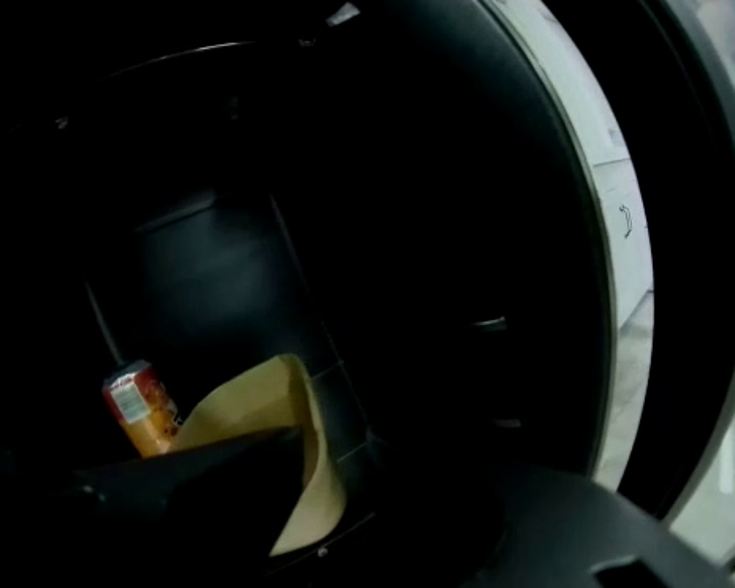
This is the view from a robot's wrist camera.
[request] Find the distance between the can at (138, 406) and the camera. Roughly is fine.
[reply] approximately 14 centimetres
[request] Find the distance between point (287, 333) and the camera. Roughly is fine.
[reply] approximately 29 centimetres
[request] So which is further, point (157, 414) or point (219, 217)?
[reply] point (219, 217)
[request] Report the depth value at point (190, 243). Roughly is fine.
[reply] approximately 24 centimetres
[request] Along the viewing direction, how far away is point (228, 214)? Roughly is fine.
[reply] approximately 26 centimetres
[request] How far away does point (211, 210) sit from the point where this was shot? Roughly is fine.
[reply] approximately 25 centimetres
